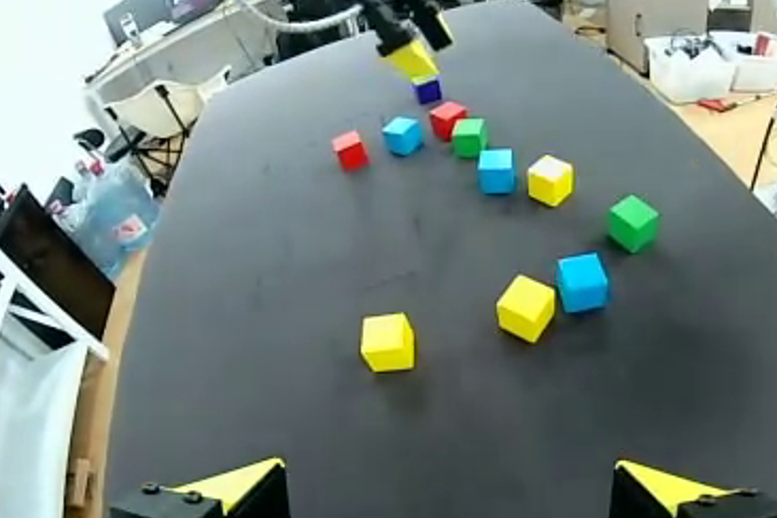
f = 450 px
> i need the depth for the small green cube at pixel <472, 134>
0.435 meters.
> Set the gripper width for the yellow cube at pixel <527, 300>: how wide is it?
0.038 meters.
